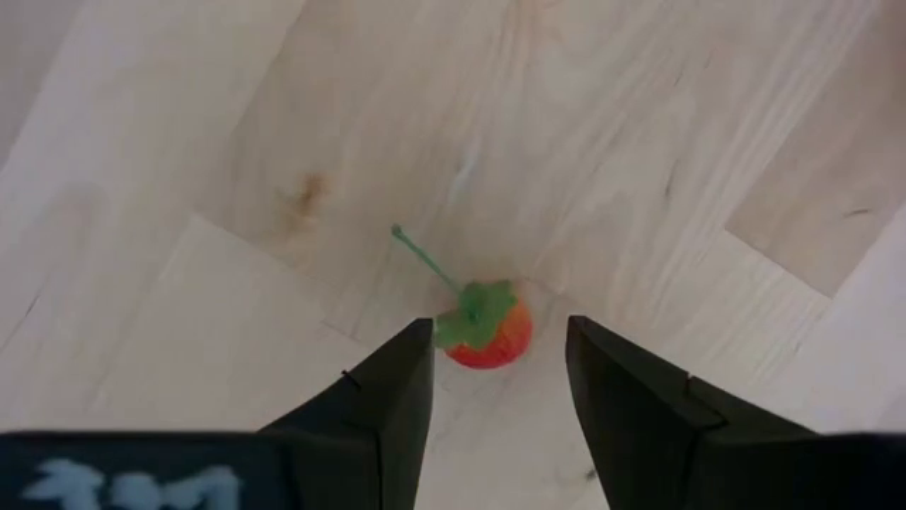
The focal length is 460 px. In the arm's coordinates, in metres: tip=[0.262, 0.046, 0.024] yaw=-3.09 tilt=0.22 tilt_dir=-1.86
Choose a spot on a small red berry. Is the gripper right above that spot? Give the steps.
Small red berry: pixel (484, 329)
Going straight down, the gripper lands at: (480, 301)
Error right in the picture ≈ 0.002 m
Error up in the picture ≈ -0.008 m
Picture right, in the arm's axes = (cos(yaw), sin(yaw)) = (cos(-3.09), sin(-3.09)) = (-0.999, -0.052)
Picture up, in the arm's axes = (-sin(yaw), cos(yaw)) = (0.052, -0.999)
Move = error right · picture right + error up · picture up = 0.002 · (-0.999, -0.052) + (-0.008) · (0.052, -0.999) = (-0.002, 0.008) m
Goal = tip + move = (0.262, 0.046) + (-0.002, 0.008) = (0.260, 0.054) m
Length of the move = √((-0.002)² + 0.008²) = 0.008 m
Lined up (within 0.02 m)? 0.008 < 0.02, so yes
